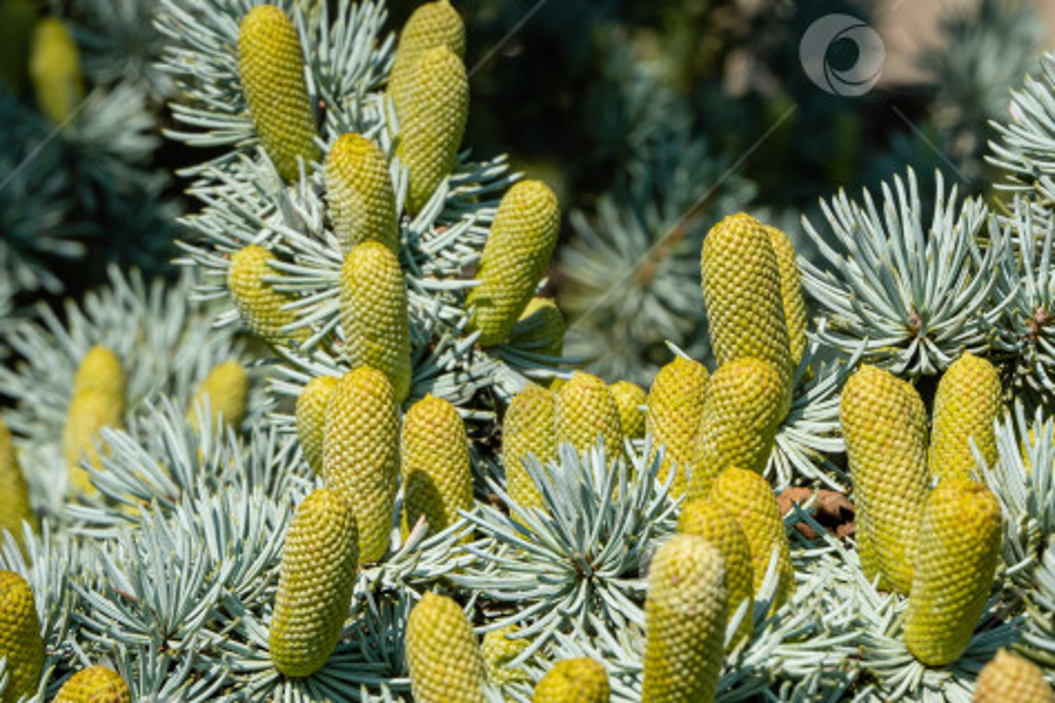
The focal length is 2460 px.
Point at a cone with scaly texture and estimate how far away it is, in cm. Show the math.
Pixel: (884, 472)
Opposite edges: (875, 368), (893, 590)
Span in pixels = √((893 − 875)² + (590 − 368)²) = 223 px
Physical span ≈ 4.4 cm
Distance = focal length × physical span / span in pixels = 2460 × 4.4 / 223 = 48.5 cm
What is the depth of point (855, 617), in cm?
48.0
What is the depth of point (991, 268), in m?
0.531
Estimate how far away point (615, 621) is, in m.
0.486
